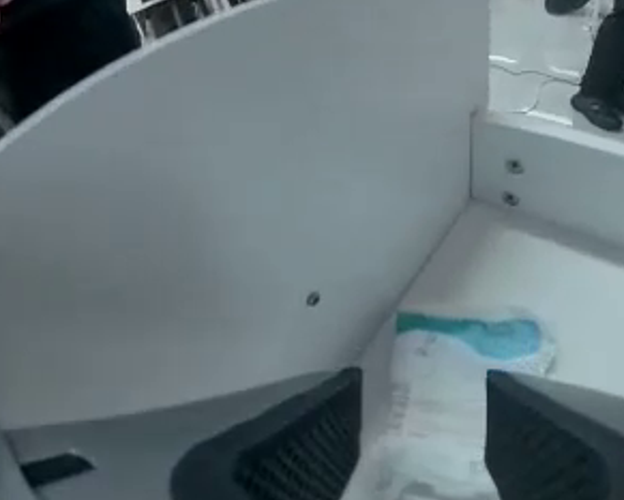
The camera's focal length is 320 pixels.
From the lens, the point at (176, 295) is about 0.101m away.
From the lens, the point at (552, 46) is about 1.561m away.
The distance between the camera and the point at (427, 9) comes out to 0.120m.
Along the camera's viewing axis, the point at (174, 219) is 0.092m out.
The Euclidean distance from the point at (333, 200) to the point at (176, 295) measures 0.066m.
